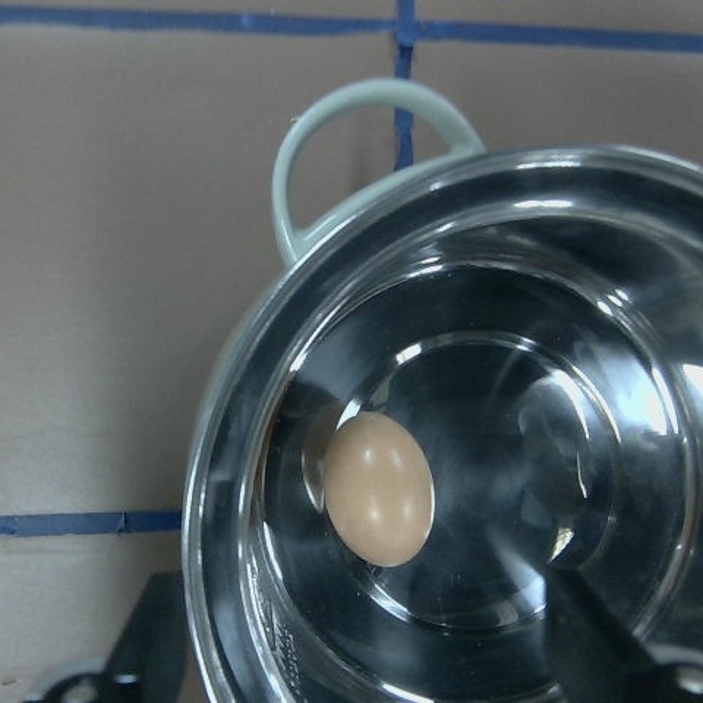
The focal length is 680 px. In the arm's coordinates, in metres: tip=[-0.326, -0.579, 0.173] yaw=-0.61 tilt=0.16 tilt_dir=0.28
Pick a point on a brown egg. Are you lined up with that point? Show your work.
Brown egg: at (377, 476)
Spot straight below the gripper: (307, 494)
Error right in the picture ≈ 0.026 m
Error up in the picture ≈ 0.011 m
Picture right, in the arm's axes = (cos(yaw), sin(yaw)) = (cos(-0.61), sin(-0.61)) = (0.820, -0.573)
Picture up, in the arm's axes = (-sin(yaw), cos(yaw)) = (0.573, 0.820)
Move = error right × picture right + error up × picture up = 0.026 × (0.820, -0.573) + 0.011 × (0.573, 0.820) = (0.028, -0.006) m
Target = tip + move = (-0.326, -0.579) + (0.028, -0.006) = (-0.298, -0.585) m
Length of the move = √(0.028² + (-0.006)²) = 0.029 m
Lined up (within 0.02 m)? 0.029 ≥ 0.02, so no
